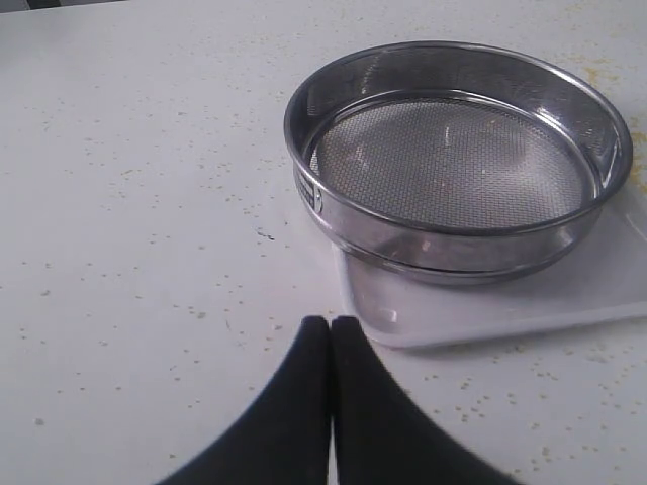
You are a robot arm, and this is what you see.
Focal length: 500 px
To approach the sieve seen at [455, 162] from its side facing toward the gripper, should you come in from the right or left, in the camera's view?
Left
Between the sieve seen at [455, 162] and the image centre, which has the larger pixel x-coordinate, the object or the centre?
The object
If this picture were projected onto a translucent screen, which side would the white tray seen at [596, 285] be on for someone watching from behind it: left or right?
Left
